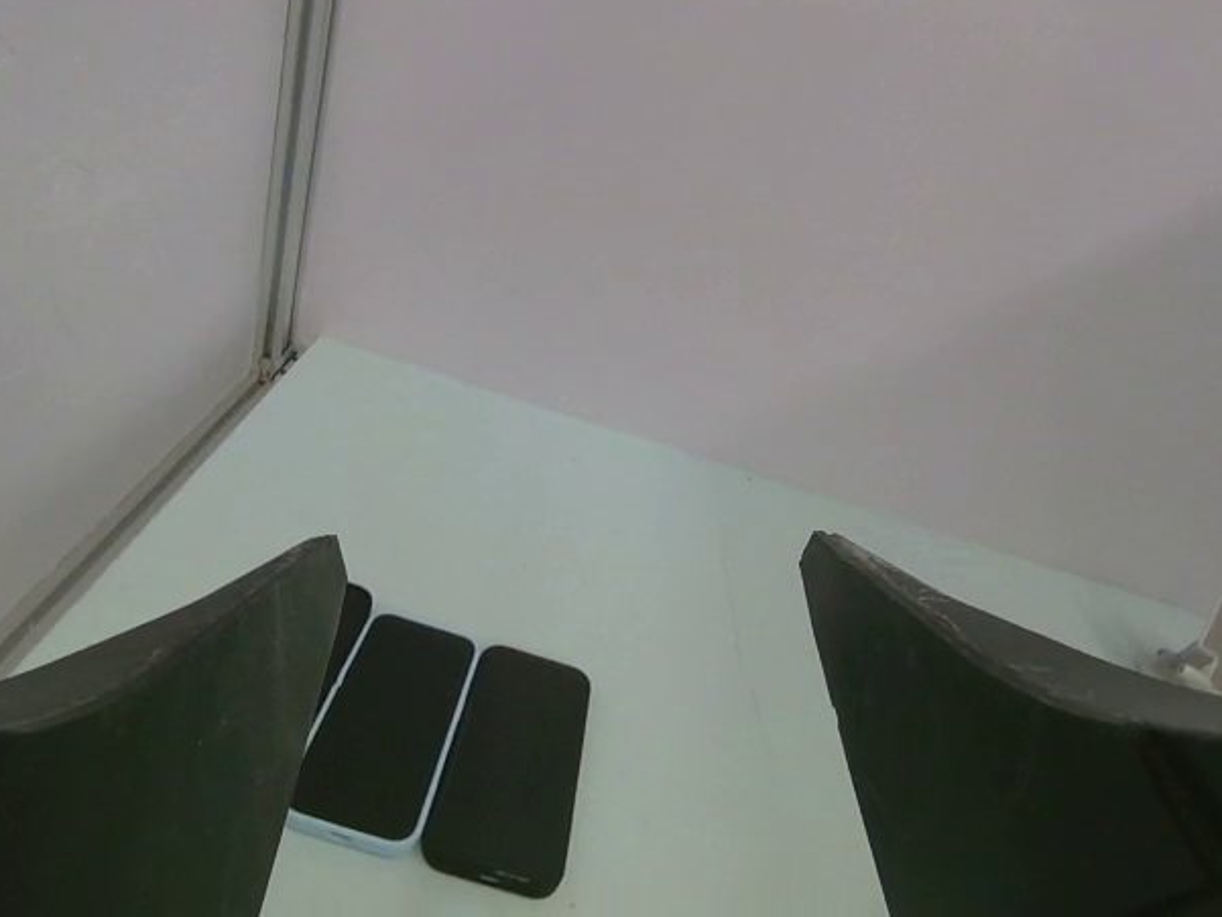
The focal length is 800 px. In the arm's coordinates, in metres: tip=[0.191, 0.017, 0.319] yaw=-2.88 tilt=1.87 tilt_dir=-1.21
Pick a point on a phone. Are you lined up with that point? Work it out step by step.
Phone: pixel (505, 800)
Spot straight below the gripper: below the picture
Offset right in the picture ≈ 0.050 m
Offset up in the picture ≈ 0.144 m
Picture right, in the arm's axes = (cos(yaw), sin(yaw)) = (cos(-2.88), sin(-2.88)) = (-0.966, -0.259)
Picture up, in the arm's axes = (-sin(yaw), cos(yaw)) = (0.259, -0.966)
Move = offset right × picture right + offset up × picture up = 0.050 × (-0.966, -0.259) + 0.144 × (0.259, -0.966) = (-0.011, -0.152) m
Goal = tip + move = (0.191, 0.017) + (-0.011, -0.152) = (0.180, -0.135) m
Length of the move = √((-0.011)² + (-0.152)²) = 0.152 m
Lined up (within 0.02 m)? 0.152 ≥ 0.02, so no
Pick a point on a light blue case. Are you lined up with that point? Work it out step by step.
Light blue case: pixel (316, 826)
Spot straight below the gripper: below the picture
Offset right in the picture ≈ -0.045 m
Offset up in the picture ≈ 0.113 m
Picture right, in the arm's axes = (cos(yaw), sin(yaw)) = (cos(-2.88), sin(-2.88)) = (-0.966, -0.259)
Picture up, in the arm's axes = (-sin(yaw), cos(yaw)) = (0.259, -0.966)
Move = offset right × picture right + offset up × picture up = -0.045 × (-0.966, -0.259) + 0.113 × (0.259, -0.966) = (0.073, -0.098) m
Goal = tip + move = (0.191, 0.017) + (0.073, -0.098) = (0.264, -0.081) m
Length of the move = √(0.073² + (-0.098)²) = 0.122 m
Lined up (within 0.02 m)? 0.122 ≥ 0.02, so no
